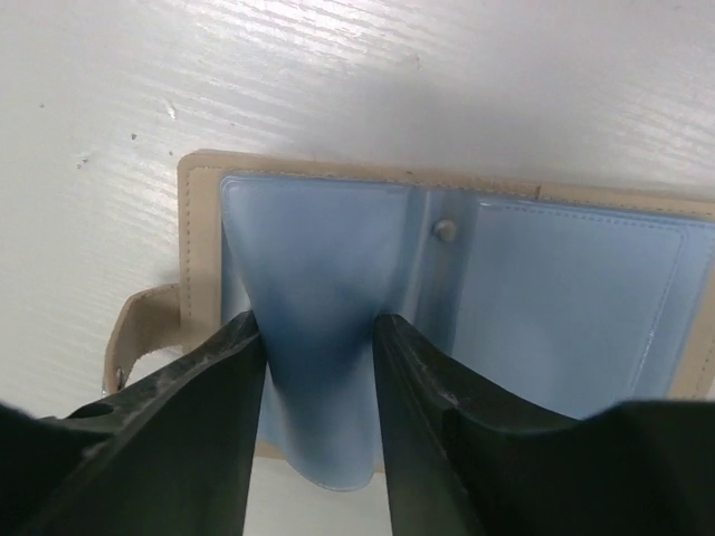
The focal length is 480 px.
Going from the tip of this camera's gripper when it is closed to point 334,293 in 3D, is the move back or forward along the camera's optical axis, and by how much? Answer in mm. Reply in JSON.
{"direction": "back", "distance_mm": 19}

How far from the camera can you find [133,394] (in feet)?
0.26

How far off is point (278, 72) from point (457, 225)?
66 mm

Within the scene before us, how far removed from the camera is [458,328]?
147mm

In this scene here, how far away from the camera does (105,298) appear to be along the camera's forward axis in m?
0.15

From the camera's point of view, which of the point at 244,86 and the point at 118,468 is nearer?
the point at 118,468

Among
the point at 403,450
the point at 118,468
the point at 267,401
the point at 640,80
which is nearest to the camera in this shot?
the point at 118,468

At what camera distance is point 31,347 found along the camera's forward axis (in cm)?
16.2

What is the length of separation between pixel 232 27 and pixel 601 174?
4.34 inches

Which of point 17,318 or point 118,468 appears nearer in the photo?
point 118,468

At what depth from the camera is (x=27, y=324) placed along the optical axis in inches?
6.26

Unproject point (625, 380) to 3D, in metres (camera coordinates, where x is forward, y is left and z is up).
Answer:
(0.159, -0.086, -0.036)

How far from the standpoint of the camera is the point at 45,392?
0.17 meters

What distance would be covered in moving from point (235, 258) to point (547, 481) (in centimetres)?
10.9

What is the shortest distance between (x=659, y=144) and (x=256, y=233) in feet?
0.37

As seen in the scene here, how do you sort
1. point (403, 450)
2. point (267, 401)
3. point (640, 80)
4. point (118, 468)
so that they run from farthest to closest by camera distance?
point (267, 401), point (640, 80), point (403, 450), point (118, 468)

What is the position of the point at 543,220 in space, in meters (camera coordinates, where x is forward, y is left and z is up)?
(0.143, -0.053, 0.014)

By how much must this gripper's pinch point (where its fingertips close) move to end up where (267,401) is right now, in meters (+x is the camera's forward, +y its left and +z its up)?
(0.007, 0.017, -0.026)

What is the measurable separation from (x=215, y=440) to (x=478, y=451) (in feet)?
0.16

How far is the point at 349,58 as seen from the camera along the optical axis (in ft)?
0.43

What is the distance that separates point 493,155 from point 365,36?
0.157ft

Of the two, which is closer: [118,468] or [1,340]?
[118,468]

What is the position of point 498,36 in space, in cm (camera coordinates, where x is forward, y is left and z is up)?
(12.8, -3.7, 6.1)

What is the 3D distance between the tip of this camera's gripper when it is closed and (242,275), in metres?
0.03

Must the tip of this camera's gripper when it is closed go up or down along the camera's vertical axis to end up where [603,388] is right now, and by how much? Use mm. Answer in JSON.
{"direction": "down", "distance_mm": 21}

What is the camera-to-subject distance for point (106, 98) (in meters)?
0.14

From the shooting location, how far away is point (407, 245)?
0.14m
